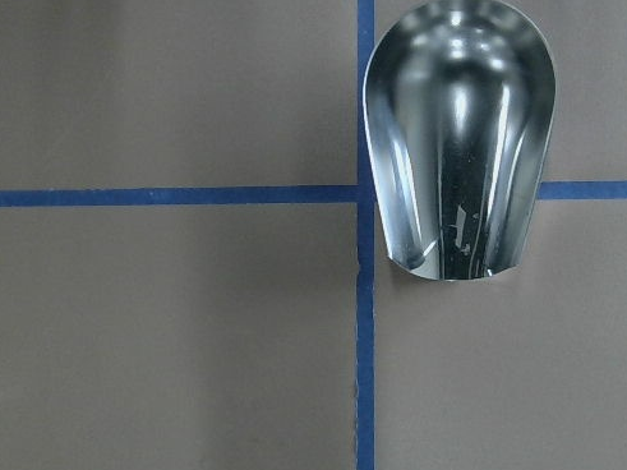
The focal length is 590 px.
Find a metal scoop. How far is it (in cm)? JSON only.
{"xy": [460, 139], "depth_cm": 30.7}
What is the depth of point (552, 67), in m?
0.29
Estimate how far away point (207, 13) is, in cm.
35.4
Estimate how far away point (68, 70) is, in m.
0.36
